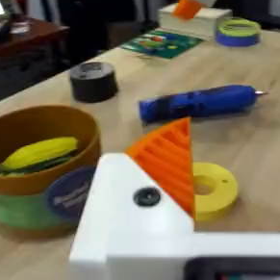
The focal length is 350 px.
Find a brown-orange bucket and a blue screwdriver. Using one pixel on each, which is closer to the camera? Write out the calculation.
Brown-orange bucket: pixel (32, 186), depth ≈ 32.7 cm
Blue screwdriver: pixel (198, 102), depth ≈ 57.8 cm
Comparison: 32.7 < 57.8
Answer: brown-orange bucket
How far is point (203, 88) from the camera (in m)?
0.699
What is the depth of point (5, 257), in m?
0.361
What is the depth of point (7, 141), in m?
0.424
